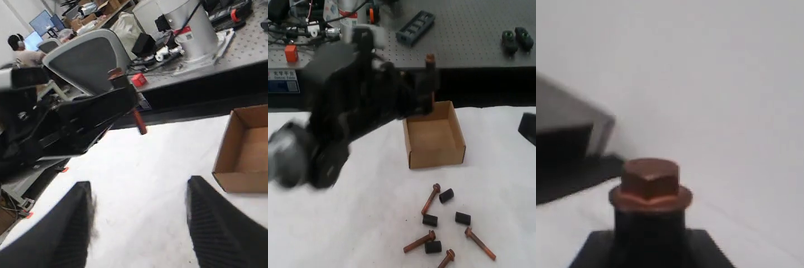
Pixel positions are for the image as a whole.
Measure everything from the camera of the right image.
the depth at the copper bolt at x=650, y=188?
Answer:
About 10 centimeters.
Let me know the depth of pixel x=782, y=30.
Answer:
About 62 centimeters.
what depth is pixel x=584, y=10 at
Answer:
About 75 centimeters.
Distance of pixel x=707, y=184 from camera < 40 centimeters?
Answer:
No.
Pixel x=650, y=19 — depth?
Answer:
About 70 centimeters.
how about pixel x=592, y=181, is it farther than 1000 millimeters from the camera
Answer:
No.
